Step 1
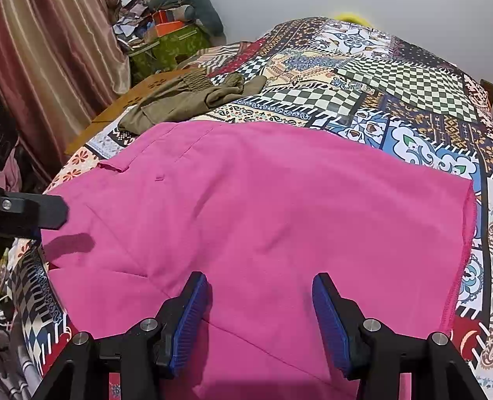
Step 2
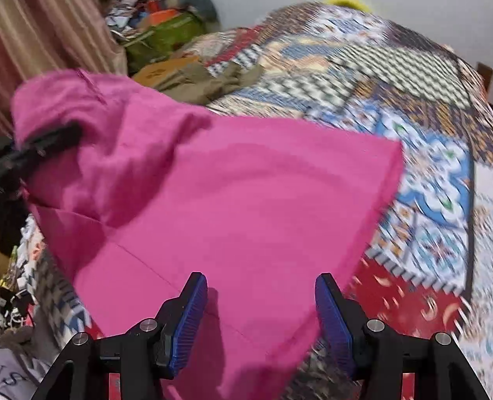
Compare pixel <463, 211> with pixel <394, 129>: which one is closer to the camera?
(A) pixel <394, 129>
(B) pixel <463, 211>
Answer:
B
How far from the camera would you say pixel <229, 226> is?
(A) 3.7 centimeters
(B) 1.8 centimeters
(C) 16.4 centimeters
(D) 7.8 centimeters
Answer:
C
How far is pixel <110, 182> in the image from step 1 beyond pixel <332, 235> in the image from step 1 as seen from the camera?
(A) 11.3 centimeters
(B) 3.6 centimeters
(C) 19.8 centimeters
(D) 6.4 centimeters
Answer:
B
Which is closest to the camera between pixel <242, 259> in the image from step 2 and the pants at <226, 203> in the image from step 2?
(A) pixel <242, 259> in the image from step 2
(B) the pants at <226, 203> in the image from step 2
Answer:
A
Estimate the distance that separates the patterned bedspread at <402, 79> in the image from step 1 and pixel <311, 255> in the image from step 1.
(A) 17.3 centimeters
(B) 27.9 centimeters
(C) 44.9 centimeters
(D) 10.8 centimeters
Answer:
C
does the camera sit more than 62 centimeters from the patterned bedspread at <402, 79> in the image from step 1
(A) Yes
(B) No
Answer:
B
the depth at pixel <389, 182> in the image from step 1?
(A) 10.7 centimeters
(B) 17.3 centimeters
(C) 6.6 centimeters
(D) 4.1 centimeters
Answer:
B
